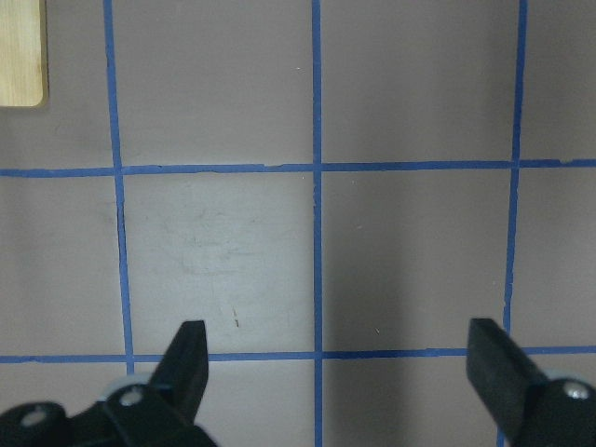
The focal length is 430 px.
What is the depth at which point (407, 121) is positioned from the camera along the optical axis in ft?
1.701

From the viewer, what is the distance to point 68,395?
21.19 inches

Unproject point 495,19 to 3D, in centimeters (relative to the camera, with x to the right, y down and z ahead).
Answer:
(23.4, -24.7, 51.6)

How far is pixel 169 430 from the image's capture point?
0.295 ft

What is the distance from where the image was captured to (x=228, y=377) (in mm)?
538

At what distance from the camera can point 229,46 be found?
50.7 cm

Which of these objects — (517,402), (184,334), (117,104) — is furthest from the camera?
(117,104)

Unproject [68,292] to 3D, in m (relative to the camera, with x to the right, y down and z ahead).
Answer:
(-0.284, 0.083, 0.528)

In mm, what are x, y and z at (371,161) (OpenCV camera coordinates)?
(85, -77, 521)

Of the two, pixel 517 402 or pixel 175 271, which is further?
pixel 175 271

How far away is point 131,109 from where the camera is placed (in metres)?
0.512

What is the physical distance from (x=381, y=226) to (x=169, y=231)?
0.847 feet

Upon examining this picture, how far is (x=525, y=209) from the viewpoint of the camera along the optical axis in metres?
0.530

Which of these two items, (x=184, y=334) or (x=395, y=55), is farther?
(x=395, y=55)

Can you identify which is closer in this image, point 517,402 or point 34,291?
point 517,402

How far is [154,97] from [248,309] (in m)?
0.278

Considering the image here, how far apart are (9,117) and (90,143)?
3.92 inches

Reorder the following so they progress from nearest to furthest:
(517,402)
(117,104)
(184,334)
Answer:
(517,402)
(184,334)
(117,104)

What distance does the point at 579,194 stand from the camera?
1.742 feet

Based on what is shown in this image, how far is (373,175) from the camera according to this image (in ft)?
1.717

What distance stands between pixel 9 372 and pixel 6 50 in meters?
0.386

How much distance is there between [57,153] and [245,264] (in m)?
0.260

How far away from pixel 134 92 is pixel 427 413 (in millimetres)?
533
